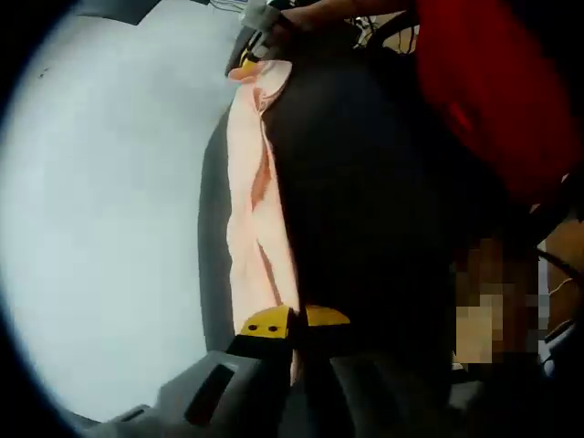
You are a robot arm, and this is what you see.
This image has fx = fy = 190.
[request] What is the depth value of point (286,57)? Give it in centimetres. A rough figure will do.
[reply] 31
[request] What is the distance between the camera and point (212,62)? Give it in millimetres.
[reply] 954
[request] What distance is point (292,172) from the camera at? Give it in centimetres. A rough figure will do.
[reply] 24
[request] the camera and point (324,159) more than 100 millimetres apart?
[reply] Yes
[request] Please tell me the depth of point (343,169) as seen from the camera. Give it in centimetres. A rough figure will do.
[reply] 18
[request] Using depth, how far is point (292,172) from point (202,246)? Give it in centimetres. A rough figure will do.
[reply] 47
